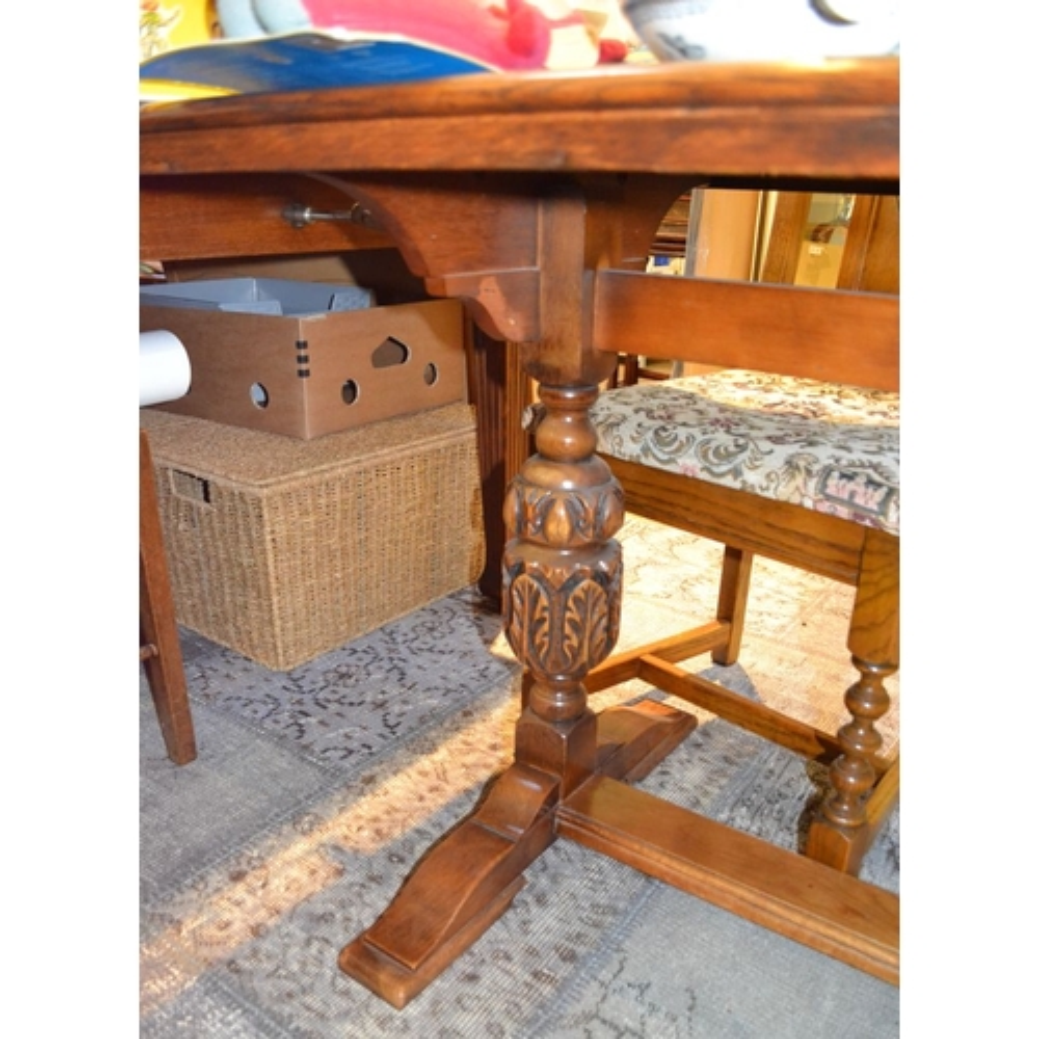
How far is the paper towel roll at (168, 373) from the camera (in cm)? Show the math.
Edge pixels: (164, 330), (164, 403)
True span ≈ 10.4 cm
Span in pixels = 403 - 330 = 73 px
Focal length ≈ 890 px
Depth = focal length · true span / span in pixels = 890 · 10.4 / 73 = 126.8 cm
